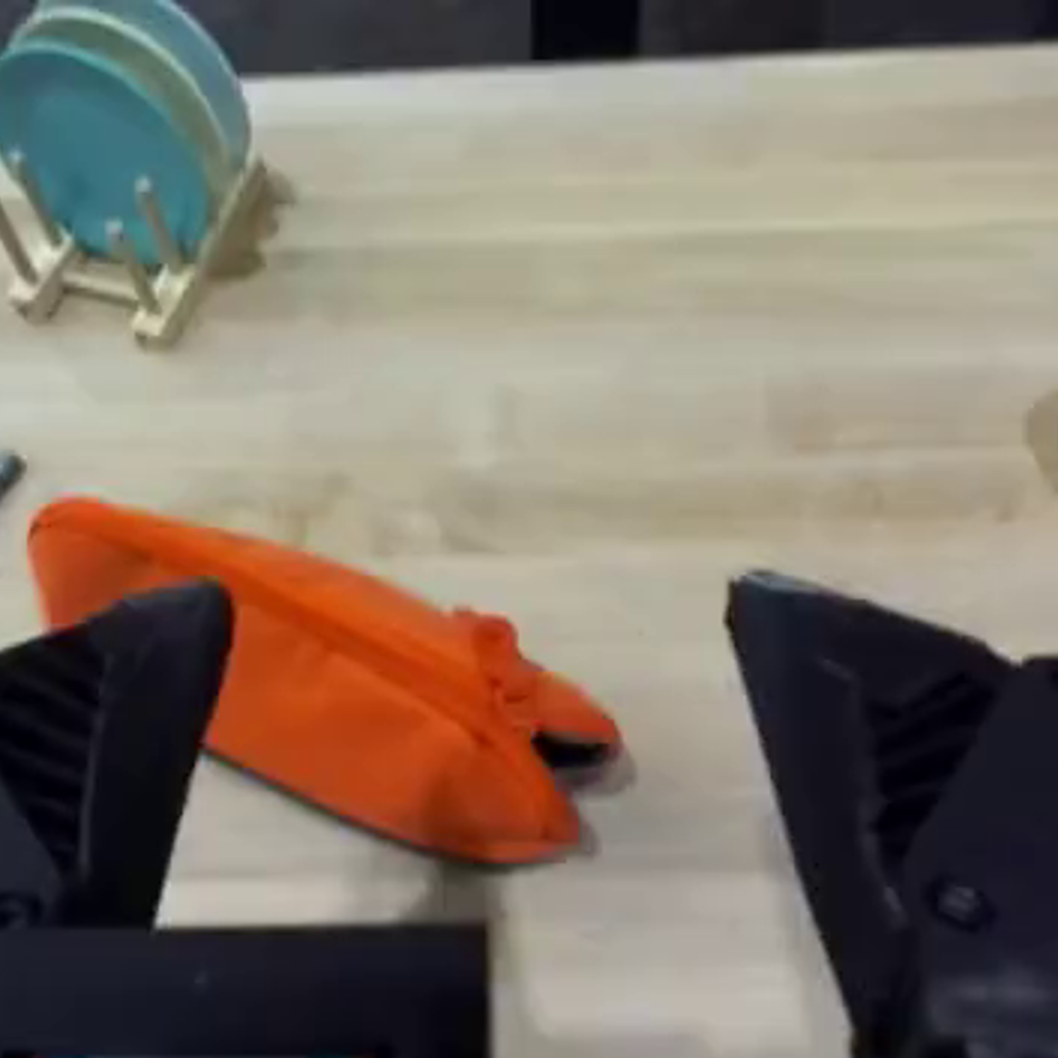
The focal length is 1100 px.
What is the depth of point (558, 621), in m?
0.46
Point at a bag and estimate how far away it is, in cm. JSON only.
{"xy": [325, 696], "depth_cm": 36.8}
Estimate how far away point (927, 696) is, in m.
0.14
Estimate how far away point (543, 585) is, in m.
0.47
